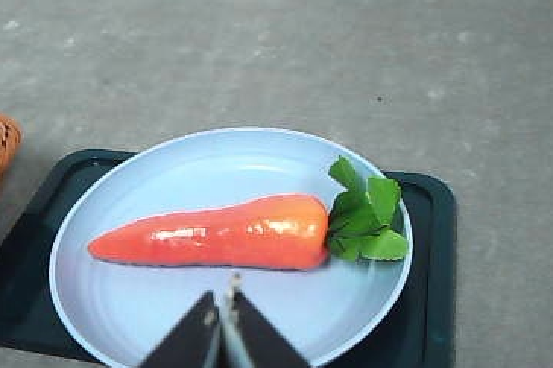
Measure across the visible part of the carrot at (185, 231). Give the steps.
Real span: about 12.8 cm
Endpoints: (105, 231), (327, 231)
Span in pixels = 327 - 105 = 222 px
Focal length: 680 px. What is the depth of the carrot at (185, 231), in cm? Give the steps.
Depth = focal length * real span / span in pixels = 680 * 12.8 / 222 = 39.2 cm
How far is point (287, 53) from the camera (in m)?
0.574
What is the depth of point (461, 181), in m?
0.434
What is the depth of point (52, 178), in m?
0.472
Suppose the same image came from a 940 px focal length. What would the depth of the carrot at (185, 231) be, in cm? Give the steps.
Depth = focal length * real span / span in pixels = 940 * 12.8 / 222 = 54.2 cm
